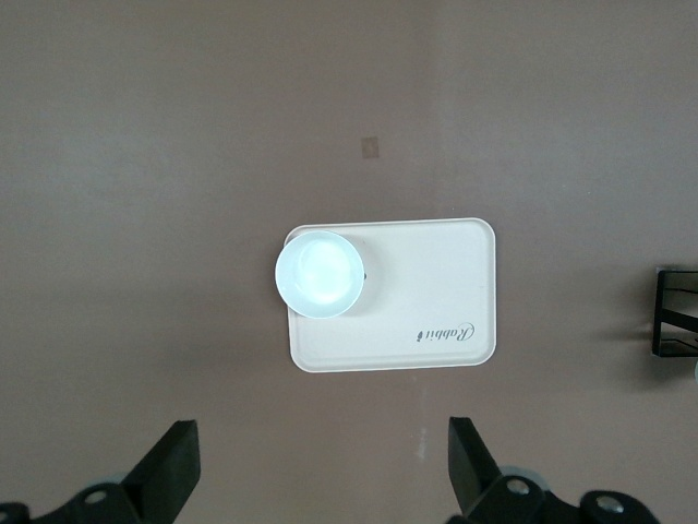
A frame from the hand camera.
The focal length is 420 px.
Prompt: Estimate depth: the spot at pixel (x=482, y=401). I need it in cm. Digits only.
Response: 64.5

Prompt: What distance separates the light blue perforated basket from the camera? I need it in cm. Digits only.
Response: light blue perforated basket not visible

